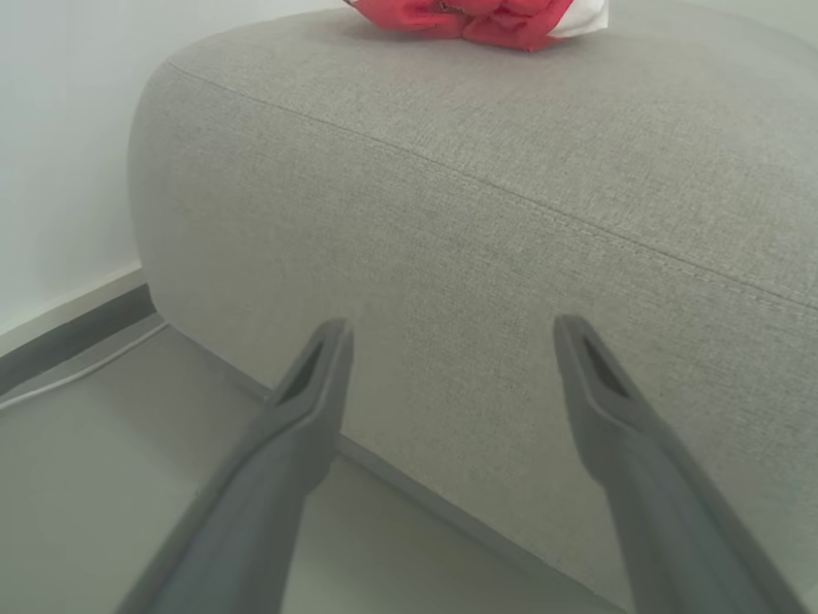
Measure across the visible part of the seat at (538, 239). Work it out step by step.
Real span ≈ 34.0 cm
Endpoints: (529, 55), (555, 569)
Apparent span = √((555 - 529)² + (569 - 55)²) = 515 px
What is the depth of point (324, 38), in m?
0.35
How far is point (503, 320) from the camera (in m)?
0.26
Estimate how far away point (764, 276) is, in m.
0.23
